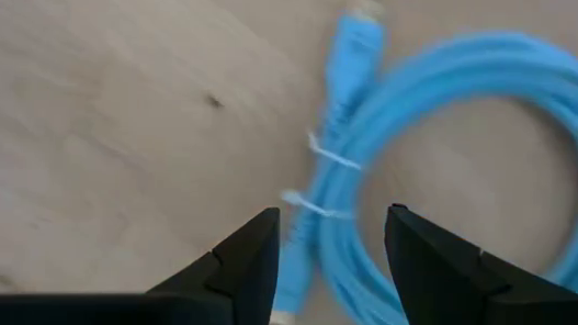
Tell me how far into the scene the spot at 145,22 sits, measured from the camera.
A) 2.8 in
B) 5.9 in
B
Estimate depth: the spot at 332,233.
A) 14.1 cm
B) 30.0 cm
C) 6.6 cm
A
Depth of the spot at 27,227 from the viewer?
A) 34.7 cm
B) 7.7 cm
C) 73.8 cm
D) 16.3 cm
D
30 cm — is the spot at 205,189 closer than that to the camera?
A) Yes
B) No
A
